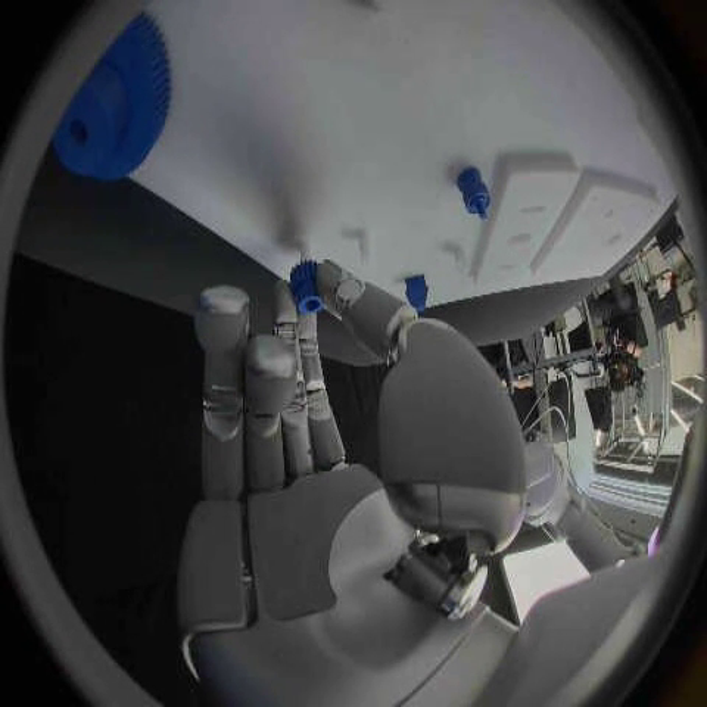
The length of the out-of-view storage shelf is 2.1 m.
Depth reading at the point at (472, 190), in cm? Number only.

7.3

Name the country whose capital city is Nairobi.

Kenya

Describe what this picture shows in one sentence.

A grey robotic hand holds a small blue toothed part at its fingertips near a white surface with other blue parts on it.

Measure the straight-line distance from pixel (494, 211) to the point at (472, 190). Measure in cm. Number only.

3.2

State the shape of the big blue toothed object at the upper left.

Round, like a disc

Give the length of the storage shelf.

2.1 m

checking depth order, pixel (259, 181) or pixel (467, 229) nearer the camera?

pixel (259, 181)

